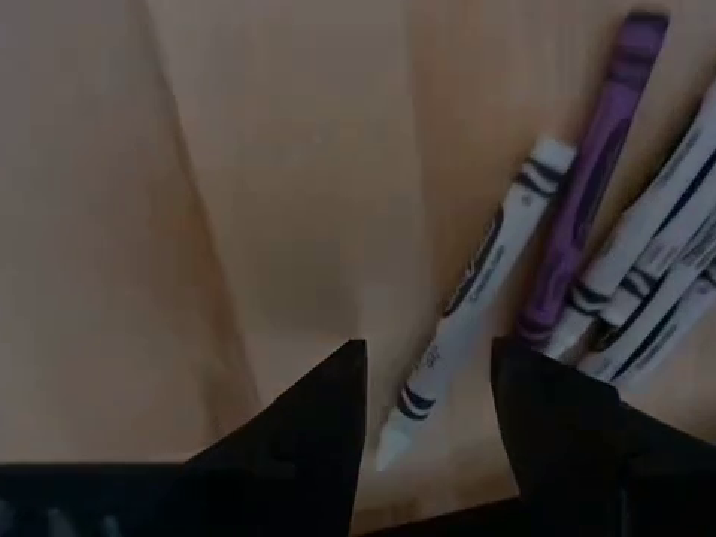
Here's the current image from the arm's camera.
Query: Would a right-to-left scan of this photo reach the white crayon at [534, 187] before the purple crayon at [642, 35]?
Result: no
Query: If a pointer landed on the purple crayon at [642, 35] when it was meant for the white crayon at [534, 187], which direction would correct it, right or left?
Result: left
